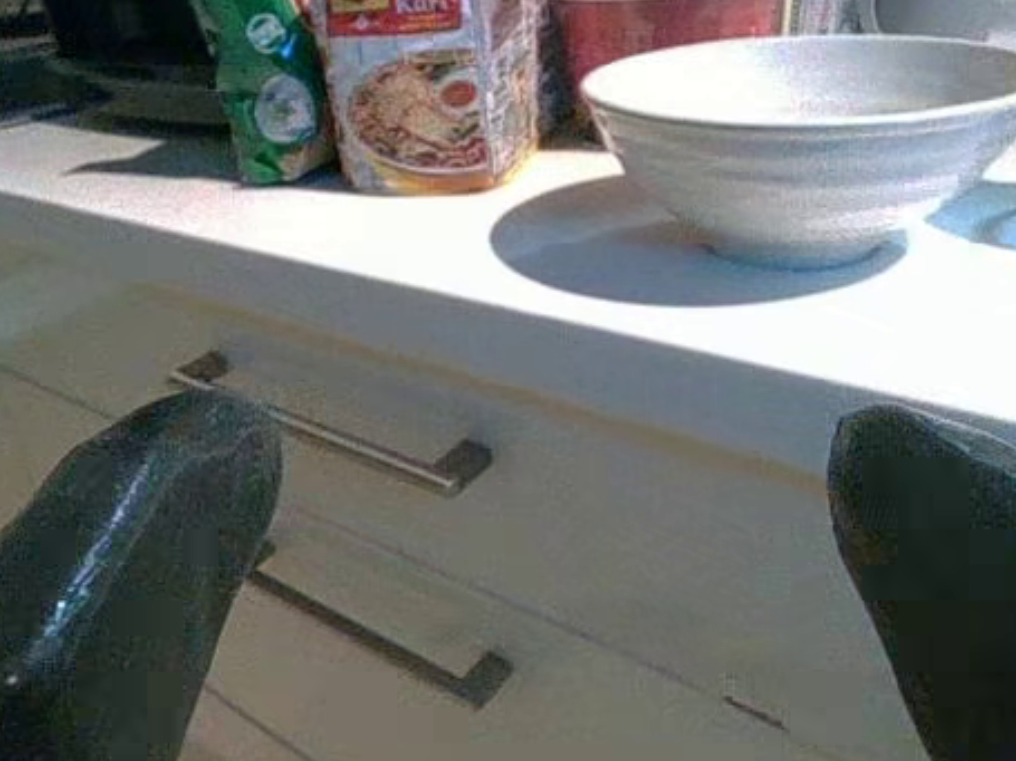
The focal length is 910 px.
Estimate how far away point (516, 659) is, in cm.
43.9
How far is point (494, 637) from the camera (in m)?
0.441
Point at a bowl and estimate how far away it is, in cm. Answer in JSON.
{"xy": [816, 141], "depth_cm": 27.6}
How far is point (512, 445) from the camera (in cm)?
37.2
